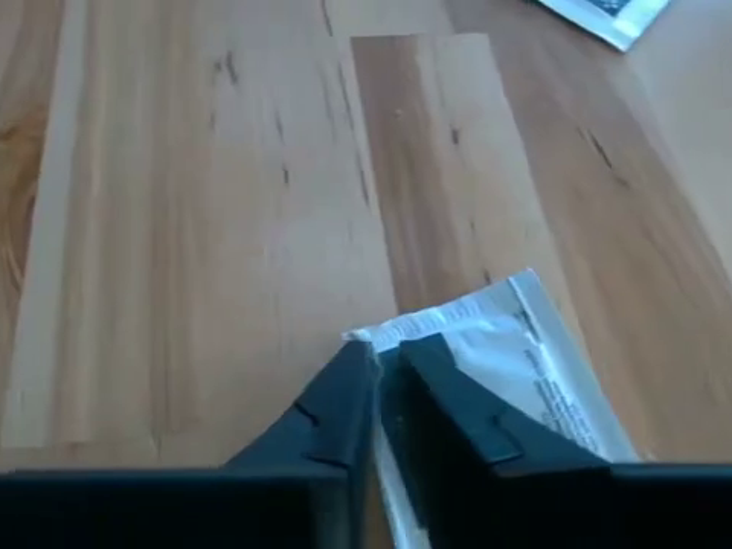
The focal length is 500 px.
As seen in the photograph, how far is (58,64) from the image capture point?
4.34 inches

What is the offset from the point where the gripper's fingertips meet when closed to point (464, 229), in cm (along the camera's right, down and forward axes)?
(1.7, -2.9, 0.1)

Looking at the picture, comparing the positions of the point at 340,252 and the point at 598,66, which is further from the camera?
the point at 598,66

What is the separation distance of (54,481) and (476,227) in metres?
0.09

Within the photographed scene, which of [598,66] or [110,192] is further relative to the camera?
[598,66]

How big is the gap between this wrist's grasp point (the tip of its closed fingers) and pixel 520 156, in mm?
57

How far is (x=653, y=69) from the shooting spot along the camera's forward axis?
5.27 inches

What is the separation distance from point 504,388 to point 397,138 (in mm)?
60

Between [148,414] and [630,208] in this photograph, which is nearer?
[148,414]

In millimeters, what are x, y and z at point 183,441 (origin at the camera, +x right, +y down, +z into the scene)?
(-33, 30, 88)

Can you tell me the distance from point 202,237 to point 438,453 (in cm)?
6.2

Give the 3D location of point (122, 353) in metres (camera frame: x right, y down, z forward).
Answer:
(-0.046, 0.015, 0.092)

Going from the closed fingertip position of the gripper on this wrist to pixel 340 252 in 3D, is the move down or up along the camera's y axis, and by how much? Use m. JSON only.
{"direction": "up", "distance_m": 0.023}

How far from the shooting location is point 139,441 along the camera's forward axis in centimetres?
8.7

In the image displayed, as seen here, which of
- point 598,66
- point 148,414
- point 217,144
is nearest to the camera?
point 148,414

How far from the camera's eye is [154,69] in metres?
0.11

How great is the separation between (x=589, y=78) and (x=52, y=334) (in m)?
0.14

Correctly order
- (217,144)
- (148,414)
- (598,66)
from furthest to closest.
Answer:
(598,66) → (217,144) → (148,414)

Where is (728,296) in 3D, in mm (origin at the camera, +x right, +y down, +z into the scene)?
(80, 5, 113)

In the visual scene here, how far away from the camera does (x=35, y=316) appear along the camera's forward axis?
0.300ft

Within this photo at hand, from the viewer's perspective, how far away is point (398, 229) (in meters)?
0.11

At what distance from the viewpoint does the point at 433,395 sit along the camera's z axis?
0.08 m

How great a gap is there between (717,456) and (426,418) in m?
0.06

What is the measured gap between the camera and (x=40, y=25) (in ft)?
0.37

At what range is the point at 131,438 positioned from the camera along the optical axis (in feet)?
0.28

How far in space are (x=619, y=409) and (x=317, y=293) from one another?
6.5cm

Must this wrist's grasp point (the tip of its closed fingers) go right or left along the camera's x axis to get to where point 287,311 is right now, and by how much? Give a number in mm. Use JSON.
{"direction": "left", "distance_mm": 20}
